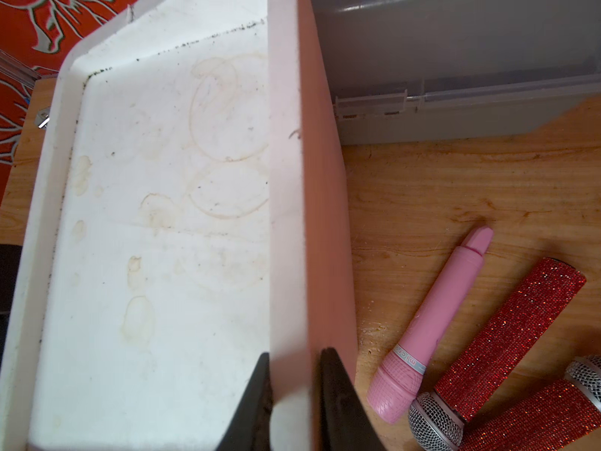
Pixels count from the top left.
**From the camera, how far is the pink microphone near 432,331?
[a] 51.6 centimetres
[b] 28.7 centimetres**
[b]

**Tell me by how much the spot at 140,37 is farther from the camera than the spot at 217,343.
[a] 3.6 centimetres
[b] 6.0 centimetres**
[a]

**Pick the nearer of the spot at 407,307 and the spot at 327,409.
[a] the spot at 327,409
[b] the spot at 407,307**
[a]

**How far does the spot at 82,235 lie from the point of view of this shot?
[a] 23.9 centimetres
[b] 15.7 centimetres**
[b]

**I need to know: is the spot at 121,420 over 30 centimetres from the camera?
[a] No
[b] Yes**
[a]

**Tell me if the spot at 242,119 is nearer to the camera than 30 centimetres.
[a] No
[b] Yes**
[b]

